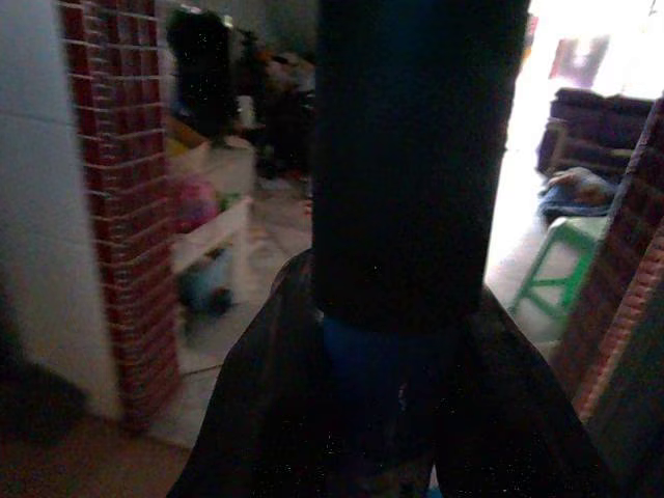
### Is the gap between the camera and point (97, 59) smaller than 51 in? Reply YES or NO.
YES.

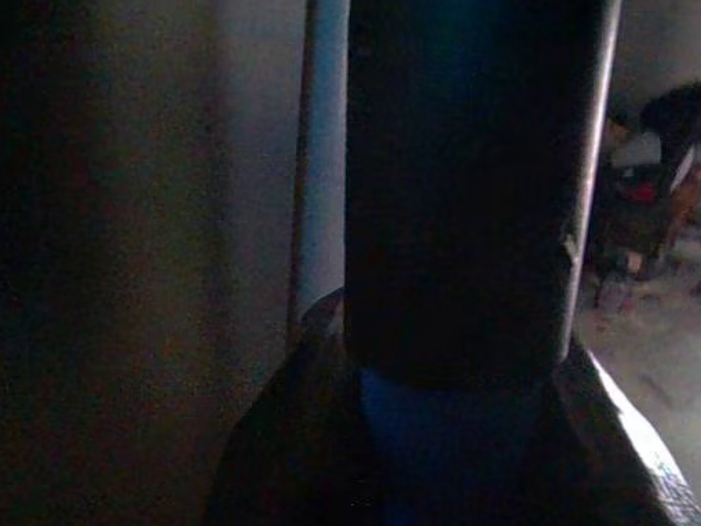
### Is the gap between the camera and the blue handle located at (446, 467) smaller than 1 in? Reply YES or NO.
NO.

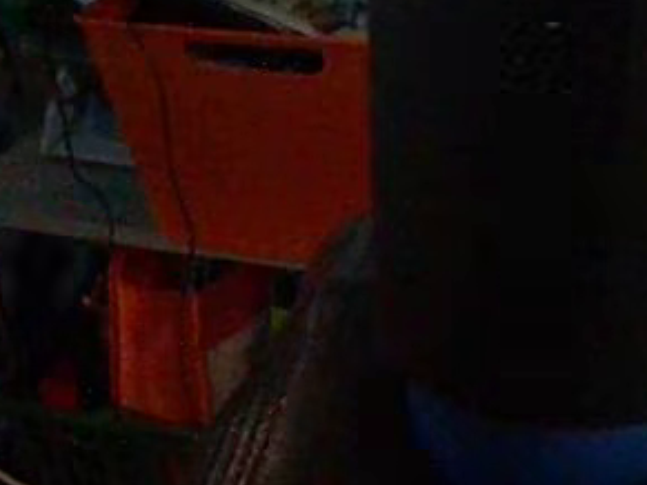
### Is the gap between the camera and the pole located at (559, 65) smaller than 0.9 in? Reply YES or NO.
NO.

